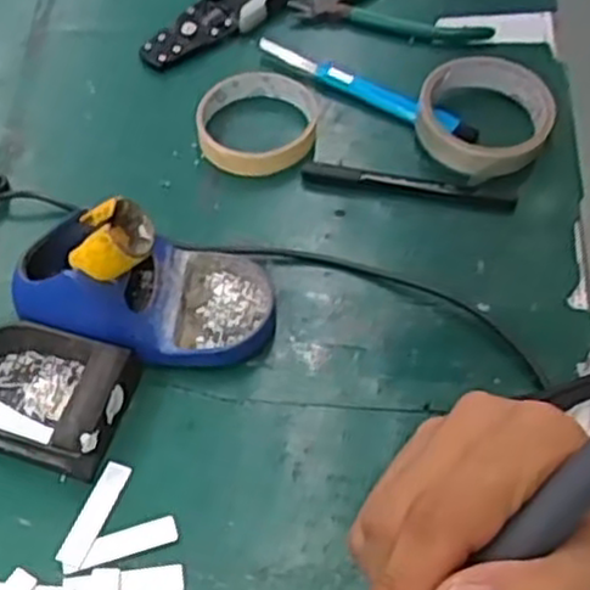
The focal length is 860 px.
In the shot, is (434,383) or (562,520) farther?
(434,383)

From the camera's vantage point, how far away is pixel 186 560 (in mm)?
445

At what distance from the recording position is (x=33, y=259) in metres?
0.512

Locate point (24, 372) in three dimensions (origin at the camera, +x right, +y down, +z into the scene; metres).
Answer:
(-0.163, 0.046, 0.508)

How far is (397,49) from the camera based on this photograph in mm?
684

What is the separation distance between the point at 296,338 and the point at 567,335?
0.520 feet

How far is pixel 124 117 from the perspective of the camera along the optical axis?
637mm

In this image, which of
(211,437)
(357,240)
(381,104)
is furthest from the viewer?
(381,104)

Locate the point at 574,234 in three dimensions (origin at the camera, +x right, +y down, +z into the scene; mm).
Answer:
(174, -36, 577)

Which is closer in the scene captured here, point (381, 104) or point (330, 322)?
point (330, 322)

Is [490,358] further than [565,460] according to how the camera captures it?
Yes

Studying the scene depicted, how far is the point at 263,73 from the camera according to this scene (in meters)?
0.635

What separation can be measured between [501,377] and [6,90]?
1.328 feet

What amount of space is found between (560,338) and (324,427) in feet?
0.496

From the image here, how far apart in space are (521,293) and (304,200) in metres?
0.153

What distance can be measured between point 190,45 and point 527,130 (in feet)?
0.819

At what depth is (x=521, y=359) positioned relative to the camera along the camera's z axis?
1.719ft

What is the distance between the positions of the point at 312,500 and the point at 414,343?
0.386 ft

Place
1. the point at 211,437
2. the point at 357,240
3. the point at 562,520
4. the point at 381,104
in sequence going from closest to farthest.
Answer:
the point at 562,520, the point at 211,437, the point at 357,240, the point at 381,104

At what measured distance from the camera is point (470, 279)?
0.556 metres

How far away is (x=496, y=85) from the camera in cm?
63.9

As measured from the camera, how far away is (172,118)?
0.634 meters

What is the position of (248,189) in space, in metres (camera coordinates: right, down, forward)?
(-0.033, -0.072, 0.607)
